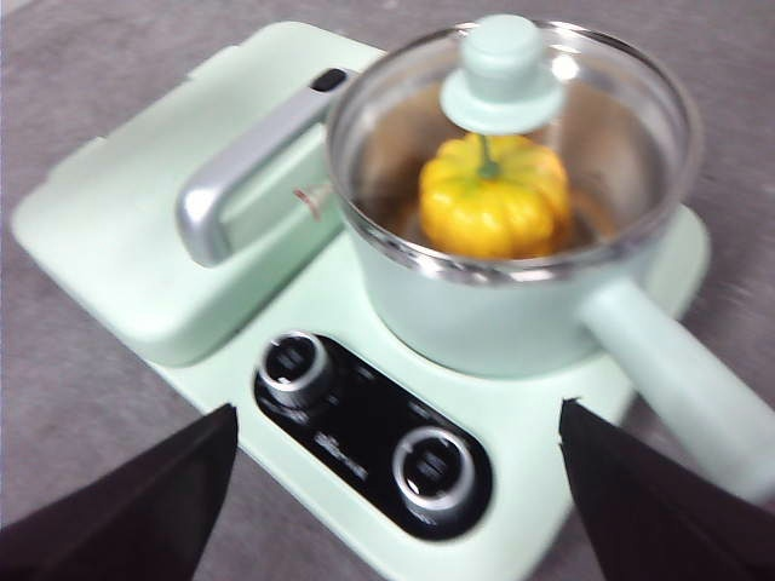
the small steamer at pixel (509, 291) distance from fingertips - 0.096 m.
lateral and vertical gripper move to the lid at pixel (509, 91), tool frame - Right 0.042 m and up 0.067 m.
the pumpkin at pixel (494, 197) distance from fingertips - 0.172 m.
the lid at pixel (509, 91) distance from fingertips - 0.142 m.
